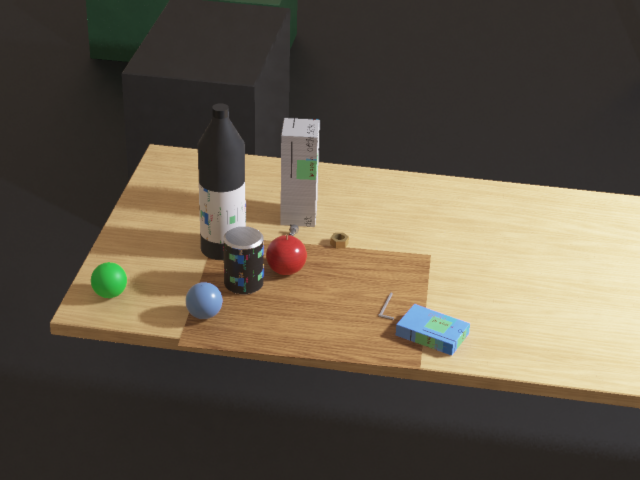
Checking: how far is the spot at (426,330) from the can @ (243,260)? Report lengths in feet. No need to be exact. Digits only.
1
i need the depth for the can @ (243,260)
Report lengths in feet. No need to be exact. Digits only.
8
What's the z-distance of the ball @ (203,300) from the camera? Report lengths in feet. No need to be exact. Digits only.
8
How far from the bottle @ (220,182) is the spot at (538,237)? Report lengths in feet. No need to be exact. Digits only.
2
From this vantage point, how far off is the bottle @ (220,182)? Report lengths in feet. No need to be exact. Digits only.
8
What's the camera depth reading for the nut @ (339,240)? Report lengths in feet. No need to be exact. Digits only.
8
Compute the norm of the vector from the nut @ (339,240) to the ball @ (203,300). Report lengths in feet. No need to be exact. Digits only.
1
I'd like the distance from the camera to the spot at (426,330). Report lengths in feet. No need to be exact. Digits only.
8
